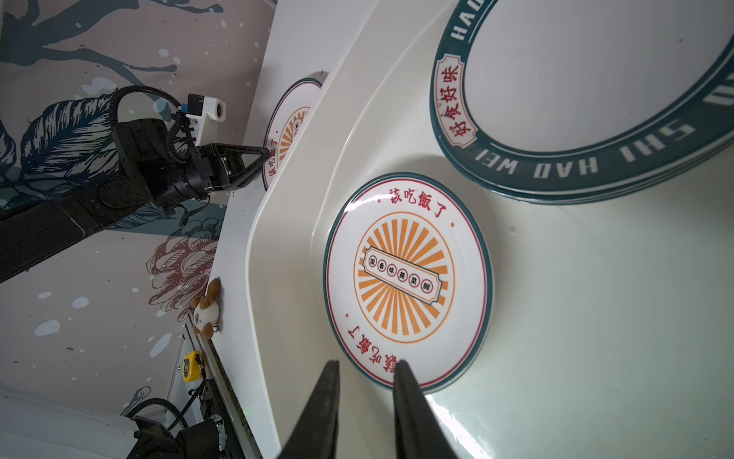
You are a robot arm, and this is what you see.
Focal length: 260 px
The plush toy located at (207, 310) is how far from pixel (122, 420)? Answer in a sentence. That's roughly 18.1 centimeters.
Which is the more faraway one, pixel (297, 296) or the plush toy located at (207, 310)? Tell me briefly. The plush toy located at (207, 310).
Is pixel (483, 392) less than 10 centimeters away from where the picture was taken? nope
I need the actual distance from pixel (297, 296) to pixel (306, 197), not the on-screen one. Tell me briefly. Estimated: 10.9 centimeters.
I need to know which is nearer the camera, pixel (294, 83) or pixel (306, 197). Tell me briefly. Pixel (306, 197), I think.
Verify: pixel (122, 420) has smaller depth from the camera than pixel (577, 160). nope
